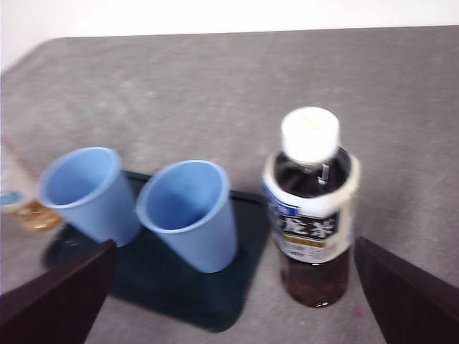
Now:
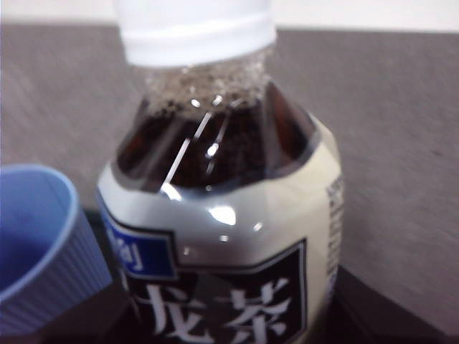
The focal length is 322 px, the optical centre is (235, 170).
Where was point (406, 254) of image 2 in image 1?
[429, 211]
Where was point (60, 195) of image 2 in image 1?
[212, 172]
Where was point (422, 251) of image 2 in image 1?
[442, 209]
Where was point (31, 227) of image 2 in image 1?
[192, 190]
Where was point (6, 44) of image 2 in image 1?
[119, 54]
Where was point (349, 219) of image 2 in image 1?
[389, 187]
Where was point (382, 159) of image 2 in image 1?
[421, 141]
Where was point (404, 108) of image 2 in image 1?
[445, 96]
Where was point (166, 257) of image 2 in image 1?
on the gripper
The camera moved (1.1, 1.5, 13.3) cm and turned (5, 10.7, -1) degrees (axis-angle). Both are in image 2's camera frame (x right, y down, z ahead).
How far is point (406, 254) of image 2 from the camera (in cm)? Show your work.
In image 1: (429, 211)
Lens distortion: small
Without the rotation = (429, 211) rotated by (-5, -10.7, 1) degrees = (356, 238)
Parallax in x = 356 − 406 = -50 px
Pixels from centre = 356 − 235 = 121 px
Depth = (focal length × move right − pixels from centre × move ahead) ÷ parallax = (322 × 1.1 − 121 × 13.3) ÷ (-50) = (354.2 − 1609.3) ÷ (-50) = -1255.1 ÷ (-50) = 25.1 cm
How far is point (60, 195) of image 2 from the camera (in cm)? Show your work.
In image 1: (212, 172)
Lens distortion: small
Without the rotation = (212, 172) rotated by (-5, -10.7, 1) degrees = (149, 200)
Parallax in x = 149 − 60 = 89 px
Pixels from centre = 149 − 235 = -86 px
Depth = (focal length × move right − pixels from centre × move ahead) ÷ parallax = (322 × 1.1 − (-86) × 13.3) ÷ 89 = (354.2 − (-1143.8)) ÷ 89 = 1498 ÷ 89 = 16.8 cm
